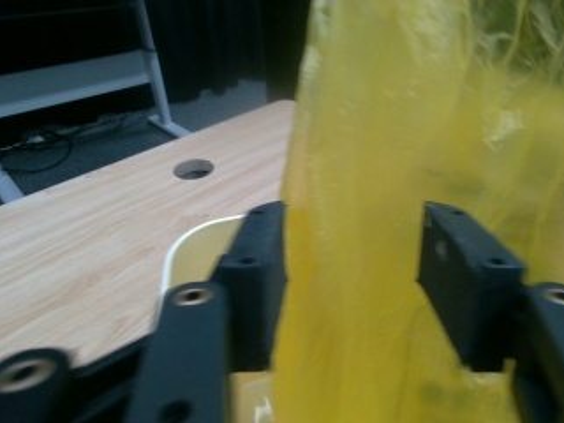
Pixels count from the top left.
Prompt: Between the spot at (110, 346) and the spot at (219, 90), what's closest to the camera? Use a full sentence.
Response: When the spot at (110, 346) and the spot at (219, 90) are compared by distance to the camera, the closer is the spot at (110, 346).

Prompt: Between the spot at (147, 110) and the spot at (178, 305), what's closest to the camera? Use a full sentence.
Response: When the spot at (147, 110) and the spot at (178, 305) are compared by distance to the camera, the closer is the spot at (178, 305).

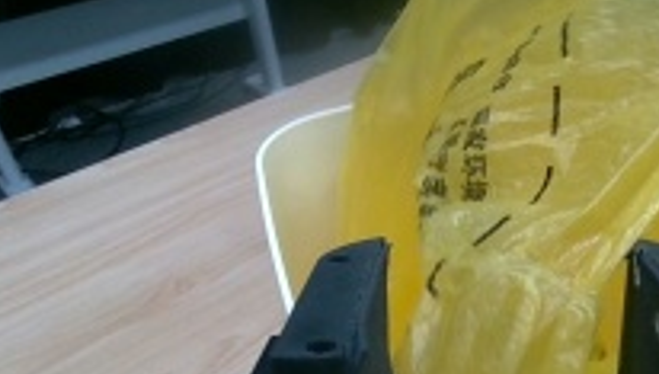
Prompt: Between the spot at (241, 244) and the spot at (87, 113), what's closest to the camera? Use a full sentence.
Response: When the spot at (241, 244) and the spot at (87, 113) are compared by distance to the camera, the closer is the spot at (241, 244).

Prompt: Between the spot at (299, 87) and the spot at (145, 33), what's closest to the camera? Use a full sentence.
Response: When the spot at (299, 87) and the spot at (145, 33) are compared by distance to the camera, the closer is the spot at (299, 87).

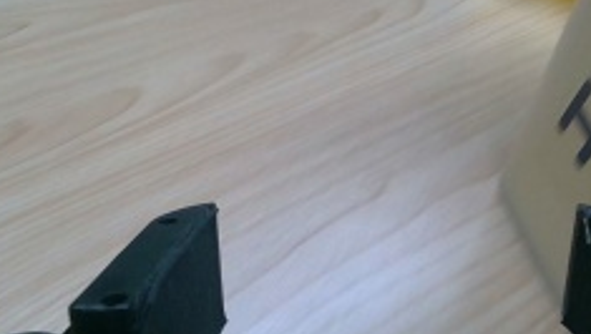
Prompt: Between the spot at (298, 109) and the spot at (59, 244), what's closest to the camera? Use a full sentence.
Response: When the spot at (298, 109) and the spot at (59, 244) are compared by distance to the camera, the closer is the spot at (59, 244).

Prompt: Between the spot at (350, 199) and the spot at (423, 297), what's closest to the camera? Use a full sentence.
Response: When the spot at (350, 199) and the spot at (423, 297) are compared by distance to the camera, the closer is the spot at (423, 297).

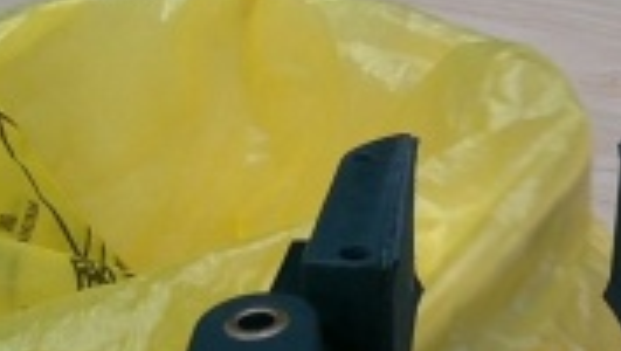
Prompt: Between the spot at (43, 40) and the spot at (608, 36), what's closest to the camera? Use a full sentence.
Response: When the spot at (43, 40) and the spot at (608, 36) are compared by distance to the camera, the closer is the spot at (43, 40).

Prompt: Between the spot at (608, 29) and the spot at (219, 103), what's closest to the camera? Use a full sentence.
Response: When the spot at (608, 29) and the spot at (219, 103) are compared by distance to the camera, the closer is the spot at (219, 103).

